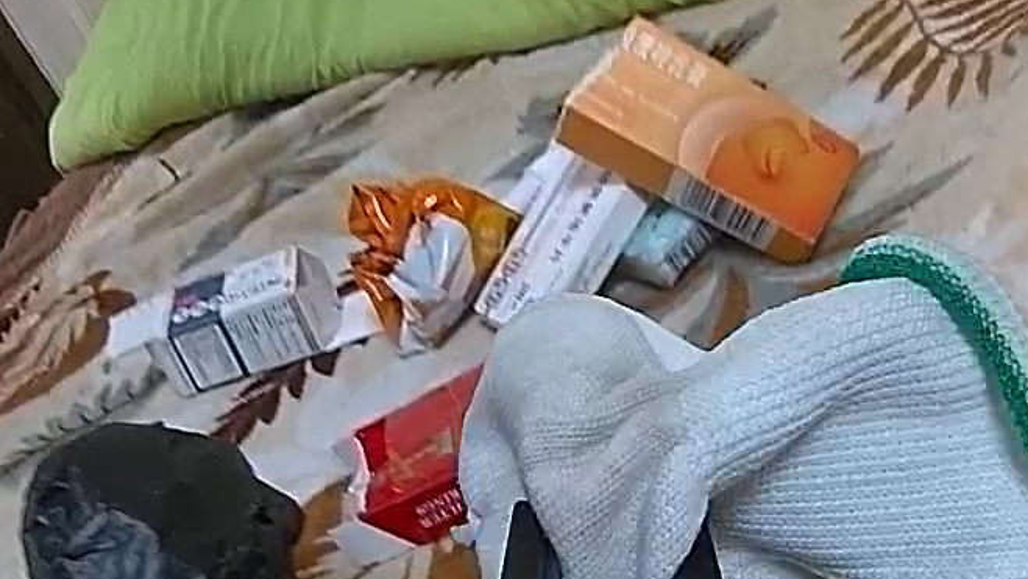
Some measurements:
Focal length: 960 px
With the gripper fingers opening to 0.04 metres, is the orange carton seen at 659,116 narrow enough to fit between them? Answer yes or no.
Answer: no
Which way along the image's horizontal axis does the orange carton seen at 659,116 need to go to meet the red pack? Reply with left or right.
Answer: left
Toward the orange carton seen at 659,116, does the red pack need to move up or down in the image?
Answer: up
